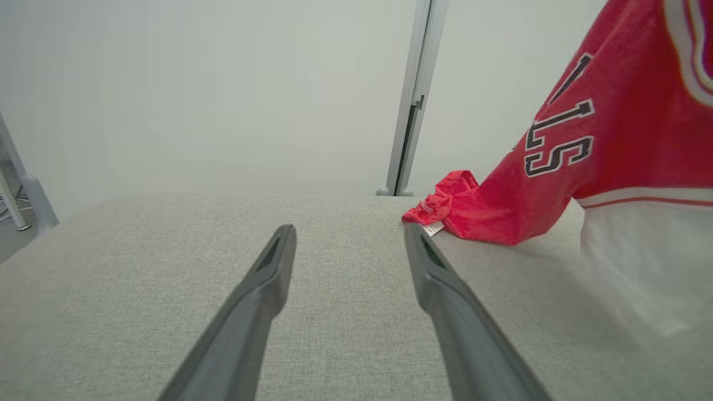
(1) What depth does the camera see point column 225, row 160 at, in inches? Digits only.
Solution: 27.7
(2) What depth does the camera see point column 126, row 318 at, in inches? Digits only.
Solution: 8.2
(3) What depth does the camera see point column 342, row 29 at, in inches? Digits only.
Solution: 23.4
(4) What depth does the camera see point column 437, row 124 at, in inches? Digits only.
Solution: 28.6
(5) What depth does the camera see point column 94, row 373 at, in inches? Digits only.
Solution: 6.8
(6) What depth does the camera see point column 365, row 14 at, in inches? Digits only.
Solution: 23.1
(7) Along the viewing direction, how far away is point column 284, row 262, in inches? Digits only.
Solution: 3.4
